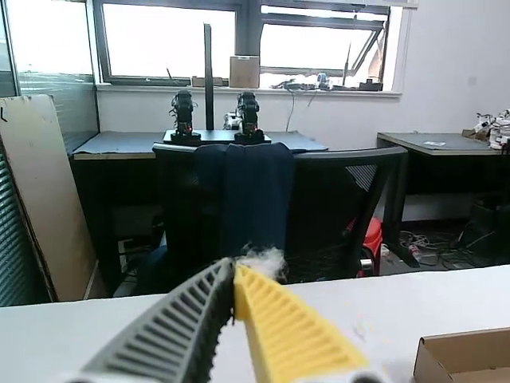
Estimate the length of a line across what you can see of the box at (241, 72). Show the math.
True size ≈ 13.9 cm
Edges: (230, 72), (259, 72)
Size in pixels = 259 - 230 = 29 px
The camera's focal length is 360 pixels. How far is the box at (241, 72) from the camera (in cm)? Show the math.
Distance from the camera = focal length * true size / size in pixels = 360 * 13.9 / 29 = 172.6 cm
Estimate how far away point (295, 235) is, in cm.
69.1
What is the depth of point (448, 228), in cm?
202.6
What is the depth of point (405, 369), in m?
0.382
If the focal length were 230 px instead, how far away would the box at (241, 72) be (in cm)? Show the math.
Distance from the camera = focal length * true size / size in pixels = 230 * 13.9 / 29 = 110.2 cm
